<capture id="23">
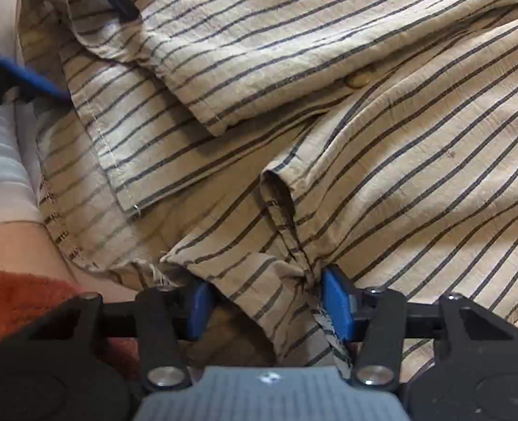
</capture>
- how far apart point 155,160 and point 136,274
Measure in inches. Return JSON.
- {"result_in": 1.9}
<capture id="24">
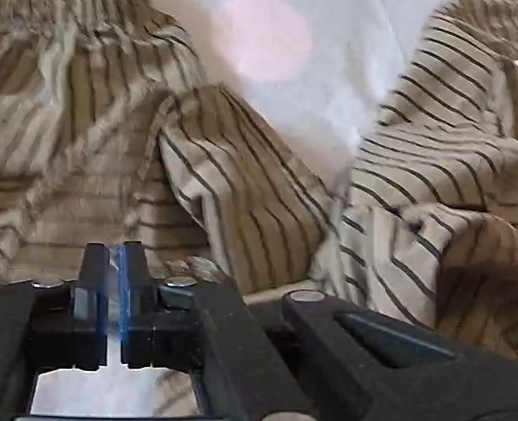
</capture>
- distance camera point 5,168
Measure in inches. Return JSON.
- {"result_in": 10.5}
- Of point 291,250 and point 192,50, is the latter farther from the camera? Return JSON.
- {"result": true}
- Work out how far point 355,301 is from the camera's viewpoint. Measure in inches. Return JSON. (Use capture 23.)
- {"result_in": 3.6}
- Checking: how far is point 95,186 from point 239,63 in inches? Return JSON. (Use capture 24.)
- {"result_in": 4.8}
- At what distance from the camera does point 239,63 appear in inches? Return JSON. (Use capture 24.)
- {"result_in": 13.5}
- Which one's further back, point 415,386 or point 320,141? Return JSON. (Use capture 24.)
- {"result": "point 320,141"}
